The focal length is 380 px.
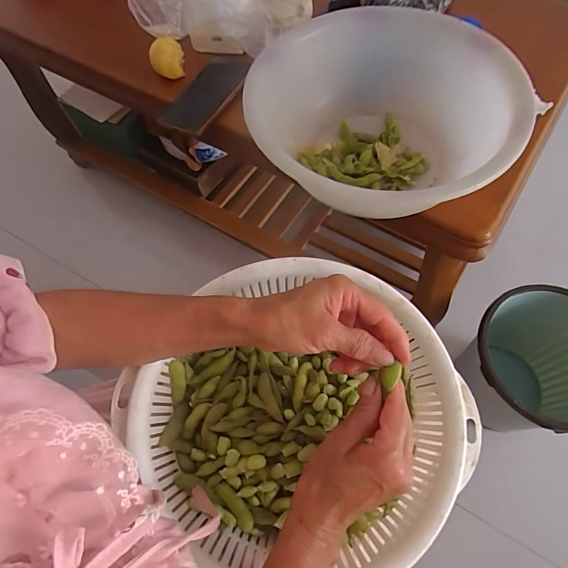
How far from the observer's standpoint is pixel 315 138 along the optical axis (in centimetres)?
54.4

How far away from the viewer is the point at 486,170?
0.36 meters

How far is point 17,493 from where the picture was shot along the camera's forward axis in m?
0.18

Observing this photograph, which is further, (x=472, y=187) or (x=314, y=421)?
(x=472, y=187)

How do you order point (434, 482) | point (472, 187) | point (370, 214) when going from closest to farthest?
point (434, 482)
point (472, 187)
point (370, 214)

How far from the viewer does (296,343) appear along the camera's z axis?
0.26 meters

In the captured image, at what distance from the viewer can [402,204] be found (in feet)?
1.31

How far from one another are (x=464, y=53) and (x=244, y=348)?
0.47 metres

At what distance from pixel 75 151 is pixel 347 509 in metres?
1.19

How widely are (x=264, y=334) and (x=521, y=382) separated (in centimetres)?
75.0

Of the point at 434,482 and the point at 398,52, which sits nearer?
the point at 434,482

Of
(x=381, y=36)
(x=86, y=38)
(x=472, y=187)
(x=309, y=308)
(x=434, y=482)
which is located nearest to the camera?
(x=309, y=308)

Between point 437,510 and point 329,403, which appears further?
point 329,403

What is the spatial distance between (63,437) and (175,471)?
0.17 metres

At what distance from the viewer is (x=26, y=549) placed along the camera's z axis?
0.17 metres

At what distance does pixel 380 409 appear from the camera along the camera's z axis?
26.3cm

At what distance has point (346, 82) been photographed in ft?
1.76

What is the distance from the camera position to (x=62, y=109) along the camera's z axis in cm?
103.4

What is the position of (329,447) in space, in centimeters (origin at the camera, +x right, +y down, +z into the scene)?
(3.3, 11.5, 25.7)

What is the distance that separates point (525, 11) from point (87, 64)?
30.17 inches

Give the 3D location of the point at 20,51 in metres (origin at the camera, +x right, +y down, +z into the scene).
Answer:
(-0.494, -0.435, 0.766)

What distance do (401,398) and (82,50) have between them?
0.79 m

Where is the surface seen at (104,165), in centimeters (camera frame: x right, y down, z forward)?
(-49.3, -32.4, 109.4)
